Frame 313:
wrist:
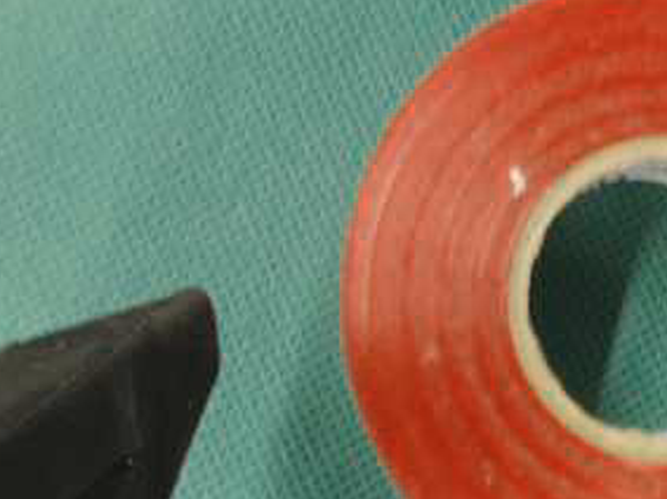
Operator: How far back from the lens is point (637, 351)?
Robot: ~18cm
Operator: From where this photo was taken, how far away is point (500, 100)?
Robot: ~17cm
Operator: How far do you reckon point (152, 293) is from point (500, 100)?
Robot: ~5cm
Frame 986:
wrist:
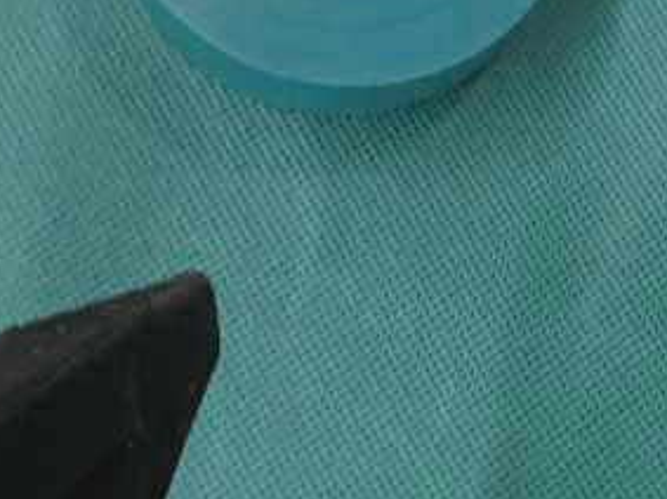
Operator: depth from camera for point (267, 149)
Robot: ~24cm
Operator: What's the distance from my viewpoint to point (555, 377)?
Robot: ~23cm
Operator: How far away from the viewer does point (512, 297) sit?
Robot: ~24cm
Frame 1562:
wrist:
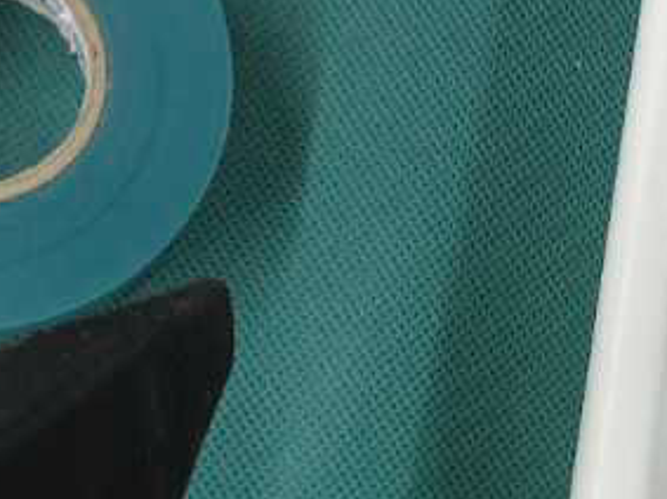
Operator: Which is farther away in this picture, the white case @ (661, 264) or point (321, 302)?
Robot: Point (321, 302)
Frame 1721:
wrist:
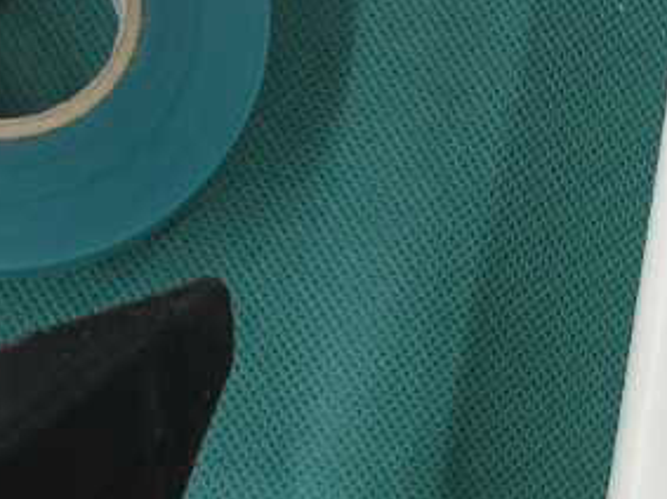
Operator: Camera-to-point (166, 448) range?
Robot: ~14cm
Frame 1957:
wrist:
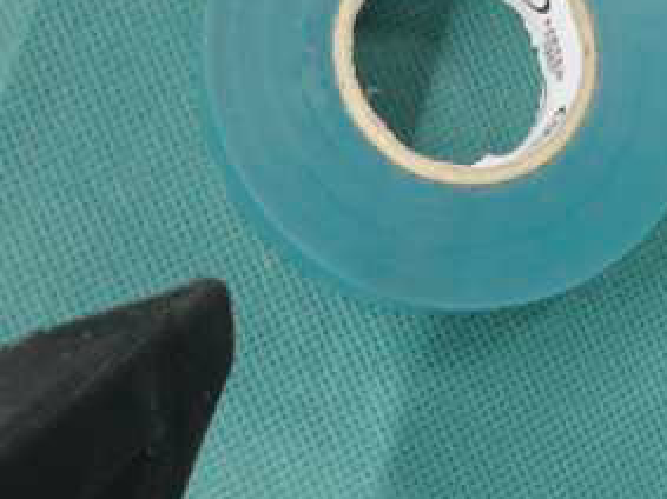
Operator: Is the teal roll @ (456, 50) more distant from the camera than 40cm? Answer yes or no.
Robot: No
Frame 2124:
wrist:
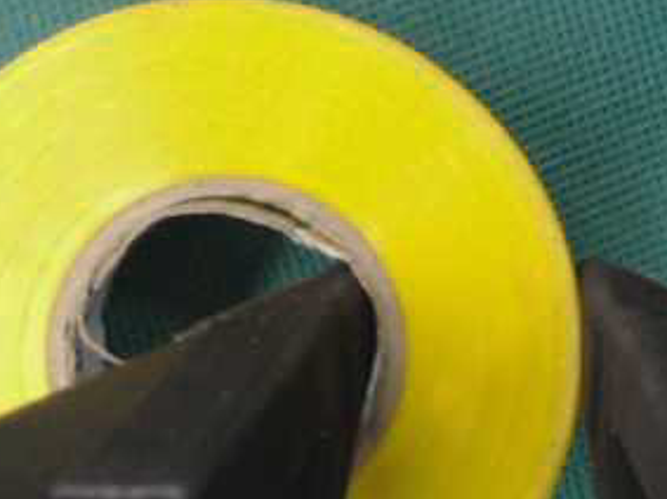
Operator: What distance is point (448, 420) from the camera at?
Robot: ~14cm
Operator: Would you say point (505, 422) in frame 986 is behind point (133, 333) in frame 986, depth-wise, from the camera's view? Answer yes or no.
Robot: Yes
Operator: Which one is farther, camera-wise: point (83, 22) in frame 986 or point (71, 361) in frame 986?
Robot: Point (83, 22) in frame 986
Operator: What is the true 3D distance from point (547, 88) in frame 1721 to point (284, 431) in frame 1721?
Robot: ~7cm
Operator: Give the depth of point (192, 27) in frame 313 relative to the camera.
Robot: ~19cm
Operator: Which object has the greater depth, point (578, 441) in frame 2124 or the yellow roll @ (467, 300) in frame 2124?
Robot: Point (578, 441) in frame 2124
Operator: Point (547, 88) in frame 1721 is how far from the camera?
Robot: ~23cm
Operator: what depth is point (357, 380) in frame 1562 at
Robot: ~23cm
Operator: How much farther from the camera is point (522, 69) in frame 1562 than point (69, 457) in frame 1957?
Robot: 12cm
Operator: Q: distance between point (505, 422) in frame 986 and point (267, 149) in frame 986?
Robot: ~6cm
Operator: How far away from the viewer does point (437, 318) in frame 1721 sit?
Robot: ~23cm
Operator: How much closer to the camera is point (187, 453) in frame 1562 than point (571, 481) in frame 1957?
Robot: 7cm
